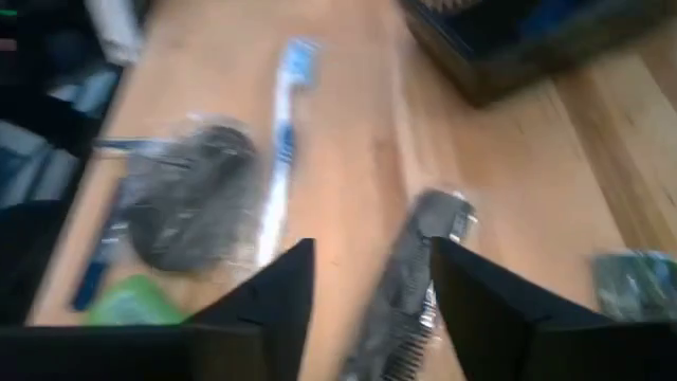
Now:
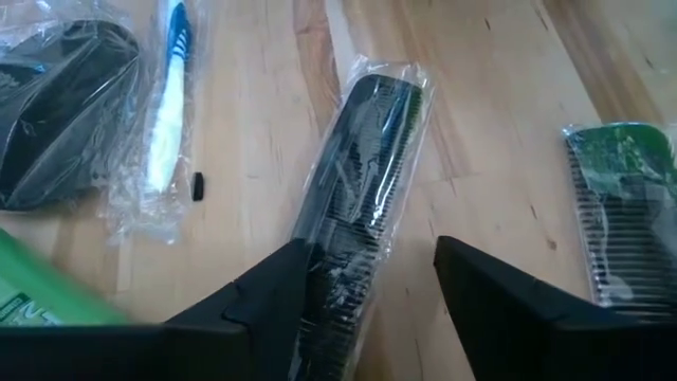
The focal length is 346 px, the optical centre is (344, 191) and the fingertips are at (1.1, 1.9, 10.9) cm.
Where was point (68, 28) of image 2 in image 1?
[208, 136]
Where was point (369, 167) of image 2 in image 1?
[426, 270]
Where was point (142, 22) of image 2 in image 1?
[261, 134]
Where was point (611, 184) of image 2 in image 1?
[631, 306]
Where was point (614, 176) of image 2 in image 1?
[633, 299]
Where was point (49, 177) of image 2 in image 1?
[189, 248]
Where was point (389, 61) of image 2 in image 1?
[448, 181]
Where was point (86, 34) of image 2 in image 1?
[221, 143]
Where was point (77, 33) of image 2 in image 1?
[215, 141]
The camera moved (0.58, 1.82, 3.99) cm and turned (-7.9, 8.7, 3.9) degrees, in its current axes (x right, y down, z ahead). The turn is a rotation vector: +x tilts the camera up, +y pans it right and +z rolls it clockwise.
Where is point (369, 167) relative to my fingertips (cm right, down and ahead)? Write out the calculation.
Same point in image 1: (426, 270)
Lens distortion: small
With the camera's turn undone = (426, 270) rotated by (7.9, -8.7, -3.9) degrees = (374, 216)
Parallax in y = 216 - 167 = 49 px
Pixels from centre = 216 - 191 = 25 px
Depth = (focal length · move down - pixels from centre · move ahead) / parallax = (346 · 1.82 - 25 · 3.99) / 49 = (629.72 - 99.75) / 49 = 529.97 / 49 = 10.8 cm
Right of the camera = (x - centre x) · depth / focal length = (369 - 344) · 10.8 / 346 = 0.8 cm
Down from the camera = (y - centre y) · depth / focal length = (167 - 191) · 10.8 / 346 = -0.7 cm
From the fingertips = (right, down, depth) - fingertips = (0.8, -0.7, 10.8) - (1.1, 1.9, 10.9) = (-0.3, -2.6, -0.1) cm
Between the fingers? no
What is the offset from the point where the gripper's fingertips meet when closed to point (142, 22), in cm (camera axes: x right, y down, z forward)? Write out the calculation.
Same point in image 1: (261, 134)
Lens distortion: small
With the camera's turn undone = (261, 134) rotated by (7.9, -8.7, -3.9) degrees = (193, 87)
Parallax in y = 87 - 22 = 65 px
Pixels from centre = 87 - 191 = -104 px
Depth = (focal length · move down - pixels from centre · move ahead) / parallax = (346 · 1.82 - (-104) · 3.99) / 65 = (629.72 - (-414.96)) / 65 = 1044.68 / 65 = 16.1 cm
Right of the camera ≈ -9.6 cm
Down from the camera ≈ -7.9 cm
From the fingertips = (right, down, depth) - fingertips = (-9.6, -7.9, 16.1) - (1.1, 1.9, 10.9) = (-10.7, -9.8, 5.2) cm
Between the fingers? no
